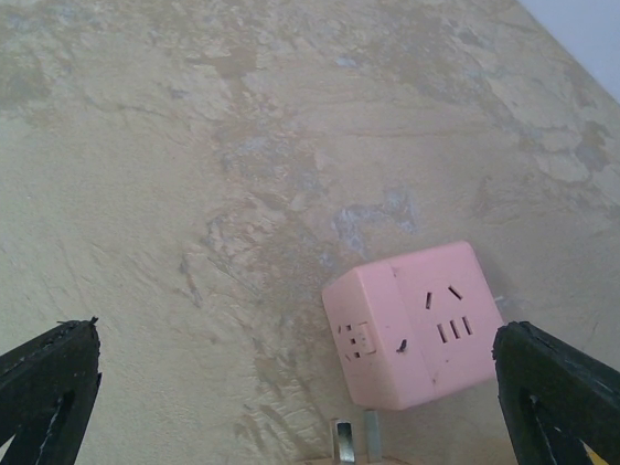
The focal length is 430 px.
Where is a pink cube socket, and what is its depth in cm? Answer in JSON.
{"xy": [419, 321], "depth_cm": 17.9}
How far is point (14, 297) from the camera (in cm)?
20.6
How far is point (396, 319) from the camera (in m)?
0.178
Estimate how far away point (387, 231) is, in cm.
26.0
